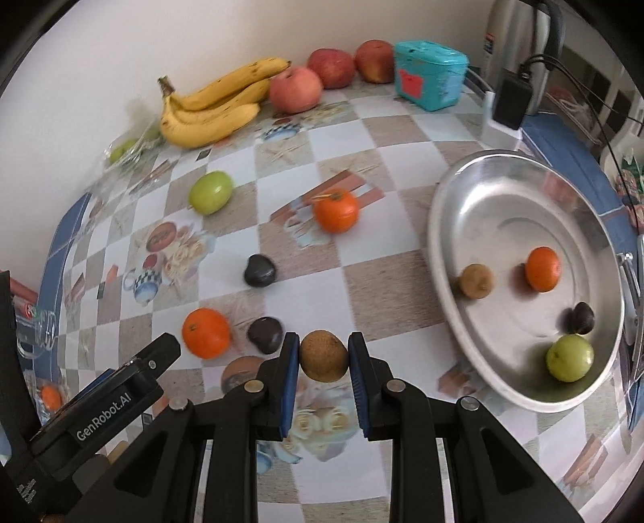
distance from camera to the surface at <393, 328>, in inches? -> 6.7
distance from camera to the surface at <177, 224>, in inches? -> 9.8
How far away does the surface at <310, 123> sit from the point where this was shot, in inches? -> 10.5
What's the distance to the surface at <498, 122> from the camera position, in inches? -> 7.5
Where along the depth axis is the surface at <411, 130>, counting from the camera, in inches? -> 9.3
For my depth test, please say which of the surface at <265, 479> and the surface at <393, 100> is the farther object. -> surface at <393, 100>
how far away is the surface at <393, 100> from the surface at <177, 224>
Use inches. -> 12.7
